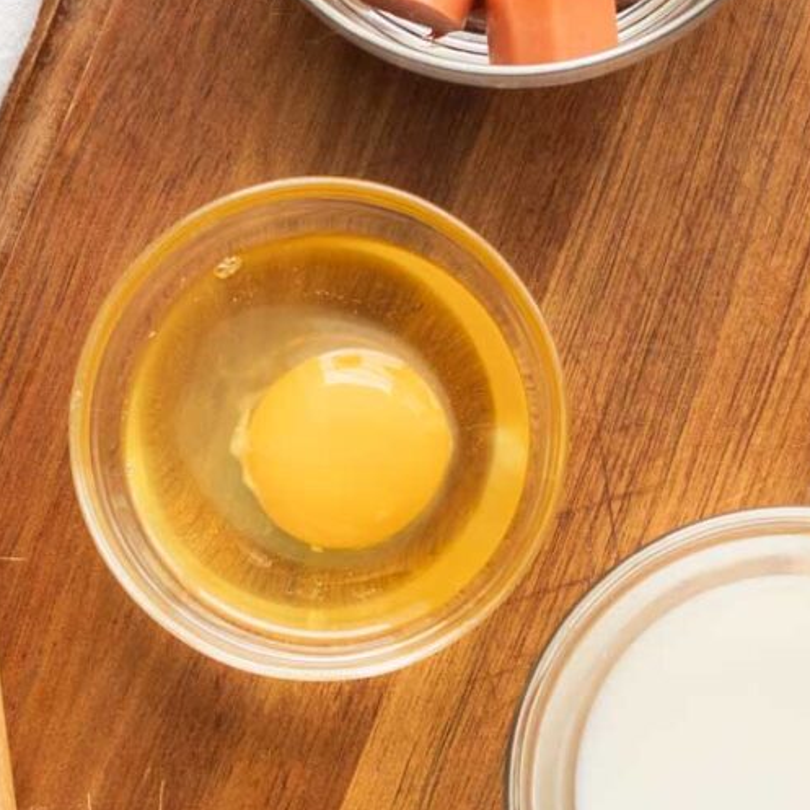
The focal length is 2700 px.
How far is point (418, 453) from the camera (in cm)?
50.9
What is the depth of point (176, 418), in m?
0.515
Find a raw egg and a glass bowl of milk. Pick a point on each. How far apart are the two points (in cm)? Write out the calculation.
Raw egg: at (328, 434), depth ≈ 50.5 cm
Glass bowl of milk: at (794, 794), depth ≈ 49.2 cm
Difference across the image ≈ 10.8 cm
Depth difference = 50.5 - 49.2 = 1.3 cm
Total distance = √(difference across the image² + depth difference²) = √(10.8² + 1.3²) = 10.9 cm
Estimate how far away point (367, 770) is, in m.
0.506
